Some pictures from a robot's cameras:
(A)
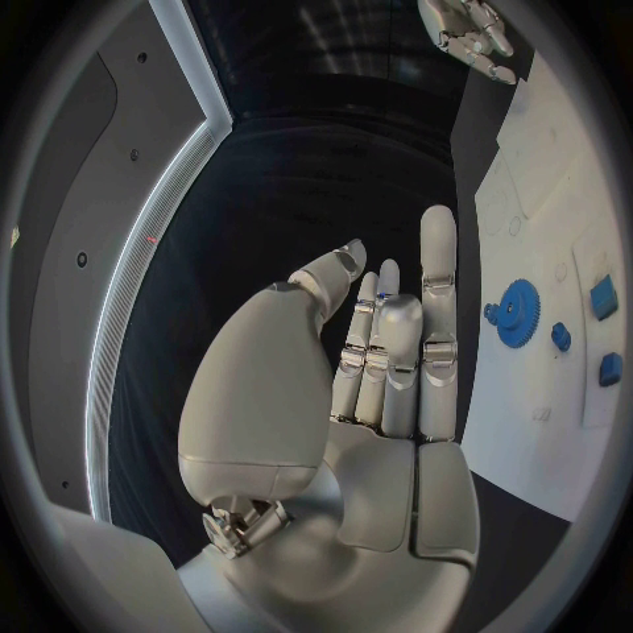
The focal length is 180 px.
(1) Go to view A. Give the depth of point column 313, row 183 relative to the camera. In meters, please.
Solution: roughly 0.793 m
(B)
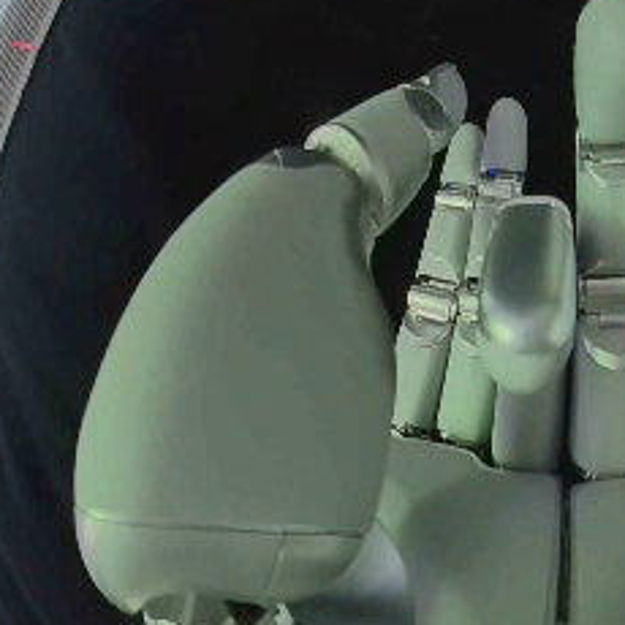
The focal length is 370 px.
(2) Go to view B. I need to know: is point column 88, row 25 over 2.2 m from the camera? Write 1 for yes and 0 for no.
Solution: 0
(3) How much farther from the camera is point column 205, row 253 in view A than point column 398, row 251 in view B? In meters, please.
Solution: 0.275 m
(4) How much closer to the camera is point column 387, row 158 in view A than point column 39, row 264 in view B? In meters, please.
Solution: 0.166 m
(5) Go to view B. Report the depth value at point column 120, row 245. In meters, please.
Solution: roughly 0.791 m
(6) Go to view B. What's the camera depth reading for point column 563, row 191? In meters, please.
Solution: roughly 0.476 m
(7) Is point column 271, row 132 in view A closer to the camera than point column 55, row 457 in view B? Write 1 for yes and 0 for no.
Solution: 0
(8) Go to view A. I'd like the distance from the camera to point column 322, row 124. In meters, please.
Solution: roughly 0.931 m
